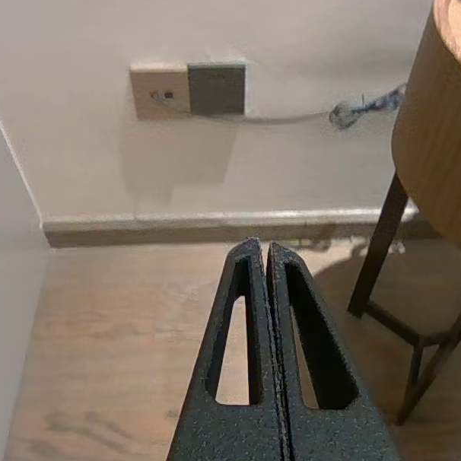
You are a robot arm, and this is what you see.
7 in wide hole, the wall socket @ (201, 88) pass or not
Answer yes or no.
Yes
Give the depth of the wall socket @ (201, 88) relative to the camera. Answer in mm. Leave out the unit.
832
